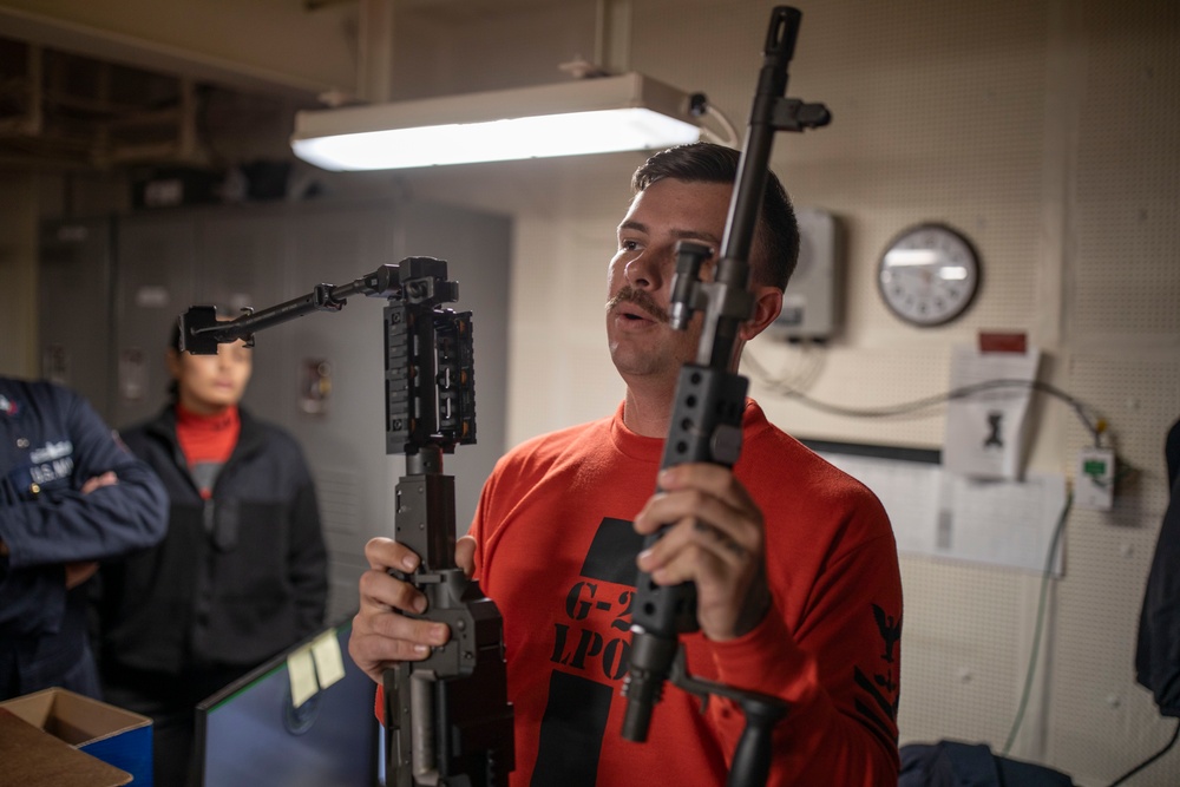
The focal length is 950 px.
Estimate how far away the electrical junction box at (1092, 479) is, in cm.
260.5
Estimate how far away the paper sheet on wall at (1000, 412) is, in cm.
277.3
